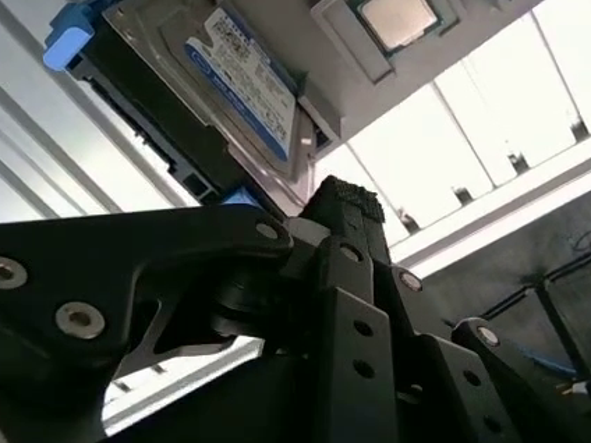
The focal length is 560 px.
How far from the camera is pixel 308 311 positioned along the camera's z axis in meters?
0.103

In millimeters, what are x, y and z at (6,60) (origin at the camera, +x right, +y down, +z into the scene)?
(-171, -95, 333)

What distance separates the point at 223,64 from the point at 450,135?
171 mm

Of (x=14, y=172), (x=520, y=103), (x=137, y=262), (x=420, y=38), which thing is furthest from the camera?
(x=14, y=172)

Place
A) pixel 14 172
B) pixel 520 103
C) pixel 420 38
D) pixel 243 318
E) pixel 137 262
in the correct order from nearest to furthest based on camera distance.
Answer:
pixel 137 262 → pixel 243 318 → pixel 420 38 → pixel 520 103 → pixel 14 172

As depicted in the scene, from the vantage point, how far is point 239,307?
0.108 metres

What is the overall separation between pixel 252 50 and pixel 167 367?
0.921 feet

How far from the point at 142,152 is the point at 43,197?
0.081 metres

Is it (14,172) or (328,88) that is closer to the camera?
(328,88)

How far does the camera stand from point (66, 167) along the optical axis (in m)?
0.368

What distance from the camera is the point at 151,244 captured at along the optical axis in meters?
0.093

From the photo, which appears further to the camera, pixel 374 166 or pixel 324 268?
pixel 374 166

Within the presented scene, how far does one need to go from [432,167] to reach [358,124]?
0.060 meters

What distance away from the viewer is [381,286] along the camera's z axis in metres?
0.126

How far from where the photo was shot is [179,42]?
0.202 metres

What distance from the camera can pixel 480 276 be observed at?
4.526ft

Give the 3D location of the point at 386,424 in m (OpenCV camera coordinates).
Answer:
(0.012, 0.028, 0.074)

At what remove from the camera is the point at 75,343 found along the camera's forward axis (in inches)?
2.74

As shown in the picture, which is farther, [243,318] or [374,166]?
[374,166]

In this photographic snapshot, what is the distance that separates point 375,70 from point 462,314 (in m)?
1.239

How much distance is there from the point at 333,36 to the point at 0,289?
0.850ft

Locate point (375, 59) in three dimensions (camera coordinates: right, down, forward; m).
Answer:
(0.044, -0.089, 0.306)

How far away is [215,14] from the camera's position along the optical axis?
0.860 ft
